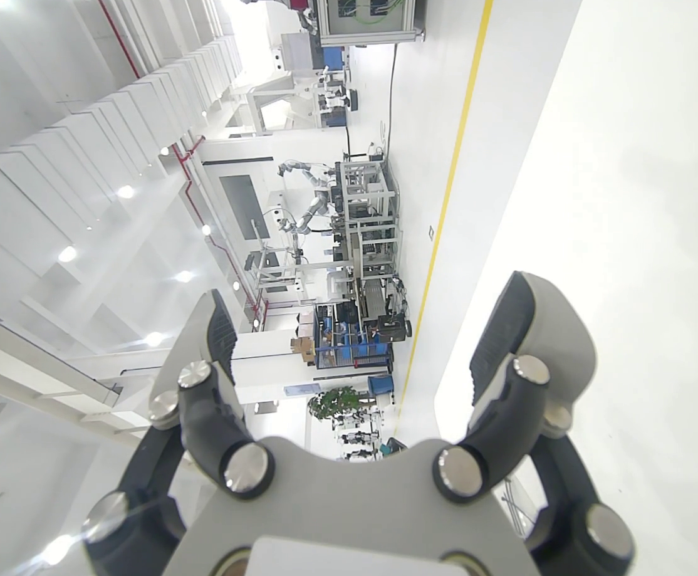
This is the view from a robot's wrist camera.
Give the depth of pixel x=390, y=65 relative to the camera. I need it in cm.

353.4 centimetres

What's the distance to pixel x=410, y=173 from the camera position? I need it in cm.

324.2 centimetres

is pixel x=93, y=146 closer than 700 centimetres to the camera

Yep

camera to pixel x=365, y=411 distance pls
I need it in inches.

257.9 inches

